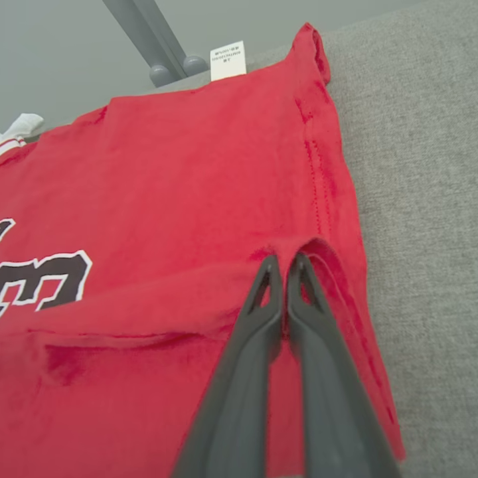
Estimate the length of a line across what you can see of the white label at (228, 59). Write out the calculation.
Actual span ≈ 2.8 cm
Opposite edges: (209, 64), (245, 56)
Apparent span = √((245 − 209)² + (64 − 56)²) = 37 px
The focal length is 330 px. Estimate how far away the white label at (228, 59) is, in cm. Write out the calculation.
Distance = focal length × actual span / apparent span = 330 × 2.8 / 37 = 25.0 cm
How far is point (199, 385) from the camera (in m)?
0.13
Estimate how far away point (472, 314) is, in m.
0.11
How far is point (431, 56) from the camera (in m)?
0.18
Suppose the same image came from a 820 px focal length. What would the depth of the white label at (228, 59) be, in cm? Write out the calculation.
Distance = focal length × actual span / apparent span = 820 × 2.8 / 37 = 62.1 cm
